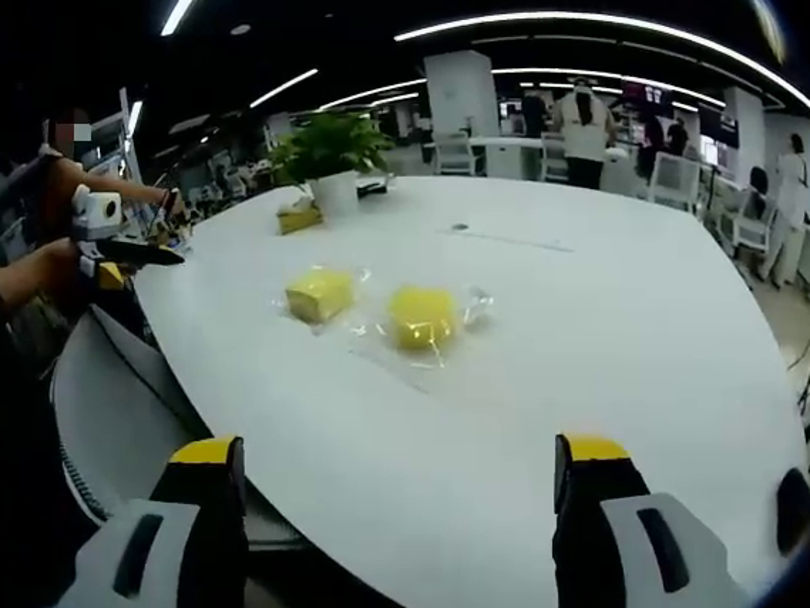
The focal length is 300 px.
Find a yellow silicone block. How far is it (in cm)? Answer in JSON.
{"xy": [422, 313], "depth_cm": 32.9}
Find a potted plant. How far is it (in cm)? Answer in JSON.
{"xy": [336, 145], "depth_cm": 75.7}
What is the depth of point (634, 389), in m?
0.225
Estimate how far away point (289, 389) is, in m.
0.311
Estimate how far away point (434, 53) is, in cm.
390.9
